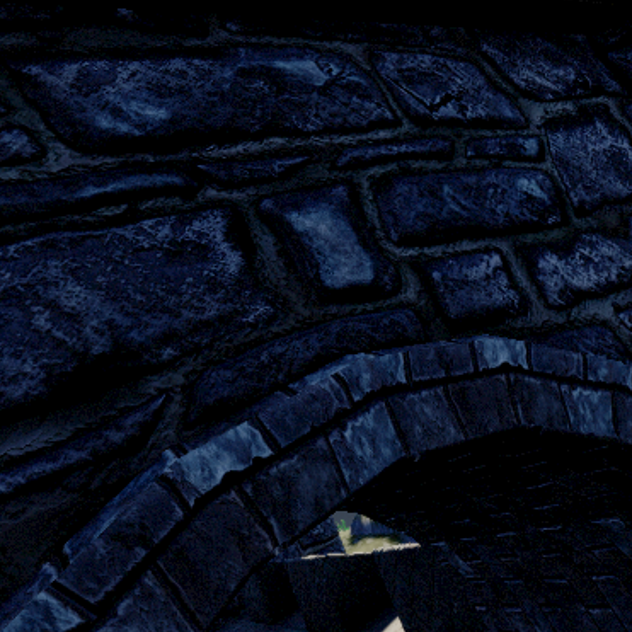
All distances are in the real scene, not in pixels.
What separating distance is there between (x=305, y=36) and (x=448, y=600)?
4923 mm

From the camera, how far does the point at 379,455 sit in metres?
1.45

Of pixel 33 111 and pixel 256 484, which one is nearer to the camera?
pixel 256 484

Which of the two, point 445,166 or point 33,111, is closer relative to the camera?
point 33,111

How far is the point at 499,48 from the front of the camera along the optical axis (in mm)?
2674

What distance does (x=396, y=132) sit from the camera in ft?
6.90

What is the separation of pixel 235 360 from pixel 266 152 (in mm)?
741

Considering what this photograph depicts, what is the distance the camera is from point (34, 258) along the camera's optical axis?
142 centimetres

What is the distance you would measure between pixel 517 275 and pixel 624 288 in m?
0.60

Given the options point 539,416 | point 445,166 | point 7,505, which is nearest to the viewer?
point 7,505

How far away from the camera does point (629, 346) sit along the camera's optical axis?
212cm

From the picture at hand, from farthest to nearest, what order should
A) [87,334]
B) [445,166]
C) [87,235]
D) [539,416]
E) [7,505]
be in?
[445,166] > [539,416] > [87,235] > [87,334] > [7,505]

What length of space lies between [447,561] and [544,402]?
2252 millimetres

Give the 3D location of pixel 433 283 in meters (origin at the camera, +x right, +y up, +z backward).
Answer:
(0.41, 0.12, -1.87)

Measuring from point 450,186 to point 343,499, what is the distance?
4.21 feet

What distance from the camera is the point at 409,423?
4.98 feet

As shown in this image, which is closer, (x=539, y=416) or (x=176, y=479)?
(x=176, y=479)

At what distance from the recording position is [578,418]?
1.75m

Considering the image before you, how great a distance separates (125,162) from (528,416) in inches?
56.4

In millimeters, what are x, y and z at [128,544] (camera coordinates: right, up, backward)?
(-365, -442, -1186)

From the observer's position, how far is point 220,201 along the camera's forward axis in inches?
66.0

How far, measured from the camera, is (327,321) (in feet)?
5.43

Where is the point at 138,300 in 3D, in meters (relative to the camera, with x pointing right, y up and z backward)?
(-0.46, 0.05, -1.47)
